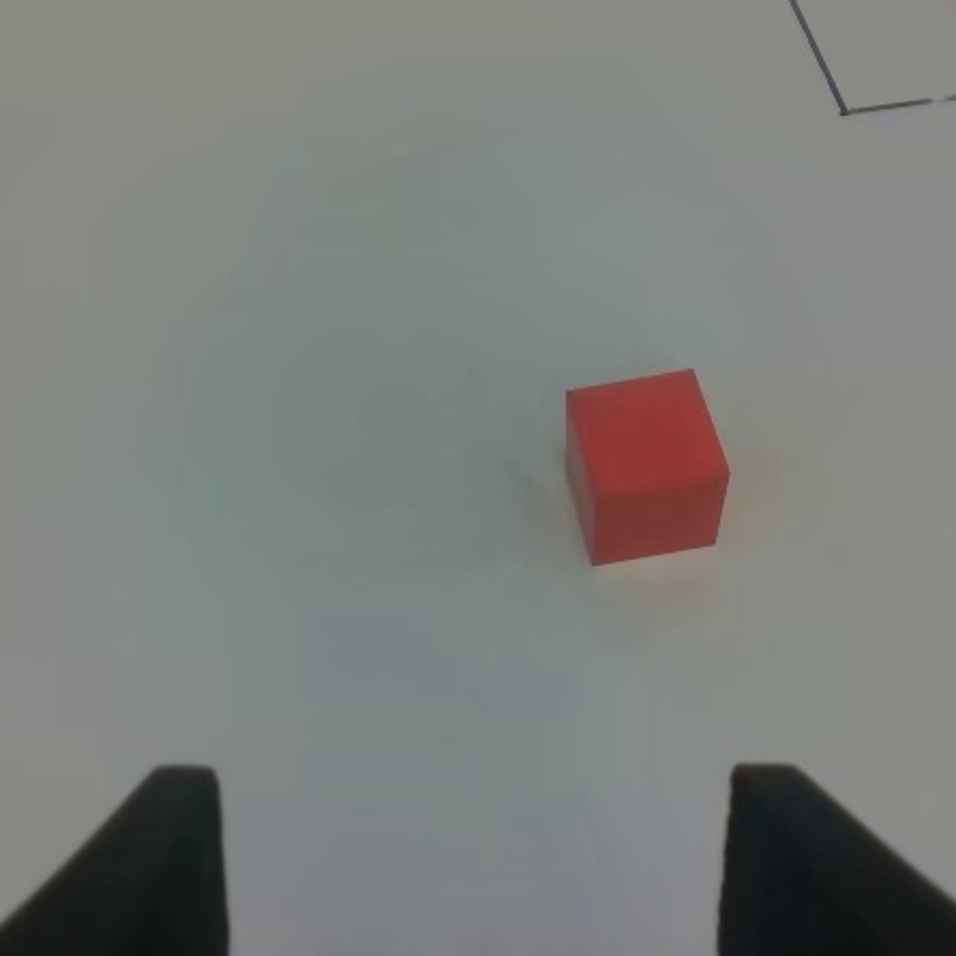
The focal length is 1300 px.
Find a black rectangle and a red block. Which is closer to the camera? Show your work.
Black rectangle: at (845, 110), depth ≈ 50.9 cm
Red block: at (646, 464), depth ≈ 36.3 cm
Comparison: 36.3 < 50.9
Closer to the camera: red block
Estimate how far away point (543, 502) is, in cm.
40.6
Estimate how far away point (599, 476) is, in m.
0.36
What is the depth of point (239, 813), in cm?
35.1
